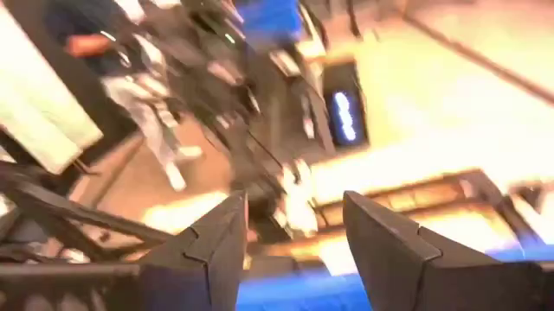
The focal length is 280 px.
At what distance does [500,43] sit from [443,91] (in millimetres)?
807

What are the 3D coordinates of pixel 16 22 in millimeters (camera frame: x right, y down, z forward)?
(-2419, -1228, 2621)

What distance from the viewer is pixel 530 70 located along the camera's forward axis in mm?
1975

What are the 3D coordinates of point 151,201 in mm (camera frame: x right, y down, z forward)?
(-1029, 394, 2335)

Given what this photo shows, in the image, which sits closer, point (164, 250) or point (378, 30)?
point (164, 250)

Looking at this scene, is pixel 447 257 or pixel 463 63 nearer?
pixel 447 257

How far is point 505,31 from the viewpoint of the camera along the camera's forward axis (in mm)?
2496

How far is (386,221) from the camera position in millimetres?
79

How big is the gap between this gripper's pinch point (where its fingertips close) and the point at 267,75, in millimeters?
220

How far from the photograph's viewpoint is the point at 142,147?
3285 millimetres

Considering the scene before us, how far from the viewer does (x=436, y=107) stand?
6.627 ft

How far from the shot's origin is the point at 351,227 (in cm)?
9.8

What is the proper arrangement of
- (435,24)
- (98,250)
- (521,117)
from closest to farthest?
(98,250) → (521,117) → (435,24)

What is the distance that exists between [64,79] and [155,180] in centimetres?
155.2

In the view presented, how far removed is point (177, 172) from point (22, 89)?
174.5cm

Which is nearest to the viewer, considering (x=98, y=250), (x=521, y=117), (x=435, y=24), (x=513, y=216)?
(x=513, y=216)

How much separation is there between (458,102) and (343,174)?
1846mm

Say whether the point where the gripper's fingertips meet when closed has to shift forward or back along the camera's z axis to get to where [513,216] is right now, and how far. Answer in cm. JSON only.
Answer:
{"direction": "forward", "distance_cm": 27.7}

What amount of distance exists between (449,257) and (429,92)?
2493 mm

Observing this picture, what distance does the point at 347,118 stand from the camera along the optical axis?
1.79m

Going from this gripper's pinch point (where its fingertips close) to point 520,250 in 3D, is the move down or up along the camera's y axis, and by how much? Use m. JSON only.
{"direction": "down", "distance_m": 0.049}

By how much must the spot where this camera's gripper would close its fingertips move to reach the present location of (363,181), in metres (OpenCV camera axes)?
(0.166, 0.037, 0.457)

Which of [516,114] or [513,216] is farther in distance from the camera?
[516,114]

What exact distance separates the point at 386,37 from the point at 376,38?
120mm

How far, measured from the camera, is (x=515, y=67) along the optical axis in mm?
2059

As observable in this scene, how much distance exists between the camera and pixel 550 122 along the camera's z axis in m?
1.57

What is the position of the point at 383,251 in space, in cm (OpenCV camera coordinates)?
(3.0, 2.7, 7.7)
